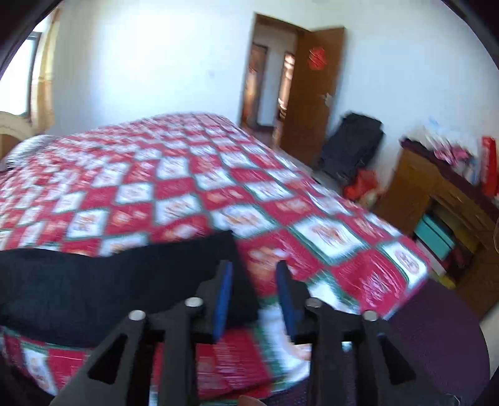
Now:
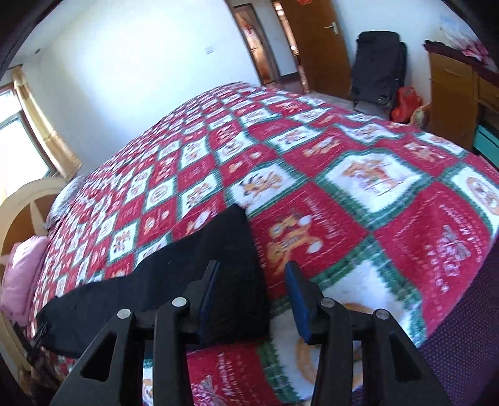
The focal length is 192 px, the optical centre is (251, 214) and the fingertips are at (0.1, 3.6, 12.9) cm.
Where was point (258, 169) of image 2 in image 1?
[238, 206]
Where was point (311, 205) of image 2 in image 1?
[284, 244]
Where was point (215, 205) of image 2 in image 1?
[198, 224]
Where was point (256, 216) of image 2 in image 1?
[239, 242]
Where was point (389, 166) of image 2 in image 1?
[342, 232]
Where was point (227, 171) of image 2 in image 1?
[208, 199]
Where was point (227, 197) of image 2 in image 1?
[210, 220]
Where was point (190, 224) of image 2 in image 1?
[169, 232]
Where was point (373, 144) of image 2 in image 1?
[332, 215]
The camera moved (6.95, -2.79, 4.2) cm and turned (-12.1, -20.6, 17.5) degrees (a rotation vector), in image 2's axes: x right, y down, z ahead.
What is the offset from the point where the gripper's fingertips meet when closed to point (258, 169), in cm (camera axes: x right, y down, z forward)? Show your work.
Match in image 1: (238, 206)
Lens distortion: small
Corrected for the turn = (238, 206) rotated by (12.1, 20.6, -17.5) degrees = (300, 157)
Parallax in x = 300 - 258 = 42 px
Pixels from centre = 300 - 251 = 49 px
Depth = (focal length * move right - pixels from centre * move ahead) / parallax = (192 * 6.95 - 49 * 4.2) / 42 = (1334.4 - 205.8) / 42 = 1128.6 / 42 = 26.9 cm
Right of the camera: about 1.0 cm
Down from the camera: about -6.5 cm
Offset = (right, down, depth) - fingertips = (1.0, -6.5, 26.9) - (0.1, 3.6, 12.9) = (0.9, -10.1, 14.0) cm
Between the fingers? no
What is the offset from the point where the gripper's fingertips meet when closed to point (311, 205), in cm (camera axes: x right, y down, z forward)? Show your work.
Match in image 1: (284, 244)
Lens distortion: small
Corrected for the turn = (284, 244) rotated by (12.1, 20.6, -17.5) degrees = (365, 180)
Parallax in x = 365 - 311 = 54 px
Pixels from centre = 365 - 251 = 114 px
Depth = (focal length * move right - pixels from centre * move ahead) / parallax = (192 * 6.95 - 114 * 4.2) / 54 = (1334.4 - 478.8) / 54 = 855.6 / 54 = 15.8 cm
Right of the camera: about 5.1 cm
Down from the camera: about -0.8 cm
Offset = (right, down, depth) - fingertips = (5.1, -0.8, 15.8) - (0.1, 3.6, 12.9) = (5.0, -4.4, 2.9) cm
Between the fingers? no
